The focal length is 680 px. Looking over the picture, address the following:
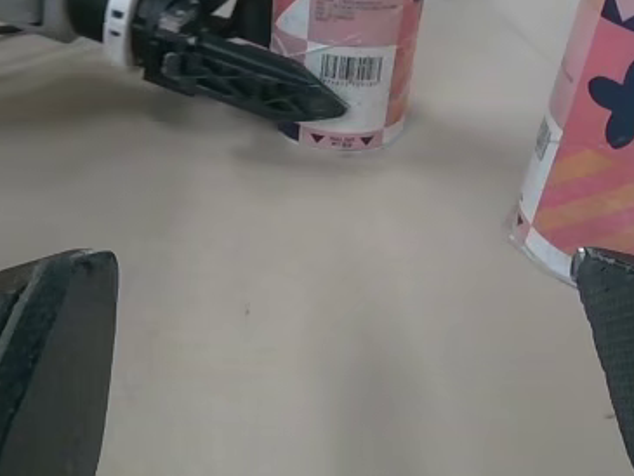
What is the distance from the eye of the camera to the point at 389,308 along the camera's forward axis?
242 millimetres

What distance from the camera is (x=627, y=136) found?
0.735 ft

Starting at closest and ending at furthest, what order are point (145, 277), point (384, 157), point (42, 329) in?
point (42, 329) < point (145, 277) < point (384, 157)

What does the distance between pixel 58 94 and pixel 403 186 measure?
0.607 ft

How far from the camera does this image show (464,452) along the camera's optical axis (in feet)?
0.653

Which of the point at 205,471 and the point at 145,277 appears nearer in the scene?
the point at 205,471

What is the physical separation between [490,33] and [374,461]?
1.081 feet

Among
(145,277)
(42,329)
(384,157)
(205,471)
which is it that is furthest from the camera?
(384,157)

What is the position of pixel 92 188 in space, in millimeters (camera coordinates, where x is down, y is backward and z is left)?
(-21, -283, 95)

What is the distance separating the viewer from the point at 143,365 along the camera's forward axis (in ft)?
0.700

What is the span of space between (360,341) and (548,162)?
0.321ft

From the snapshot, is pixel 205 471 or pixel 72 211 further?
pixel 72 211

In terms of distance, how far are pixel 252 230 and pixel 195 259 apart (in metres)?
0.028

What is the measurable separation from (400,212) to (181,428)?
0.435ft

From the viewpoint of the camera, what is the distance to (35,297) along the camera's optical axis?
0.072 m

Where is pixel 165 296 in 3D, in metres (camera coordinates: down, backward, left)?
(0.020, -0.237, 0.053)

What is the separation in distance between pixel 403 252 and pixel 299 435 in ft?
0.304

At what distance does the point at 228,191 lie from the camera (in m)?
0.288

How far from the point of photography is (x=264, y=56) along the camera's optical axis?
29.9cm

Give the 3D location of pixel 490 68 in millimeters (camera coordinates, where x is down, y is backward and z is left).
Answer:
(-99, -399, -101)

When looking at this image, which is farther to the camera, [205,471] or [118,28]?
[118,28]

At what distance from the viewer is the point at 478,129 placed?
0.343 metres

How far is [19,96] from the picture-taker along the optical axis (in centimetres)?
33.9
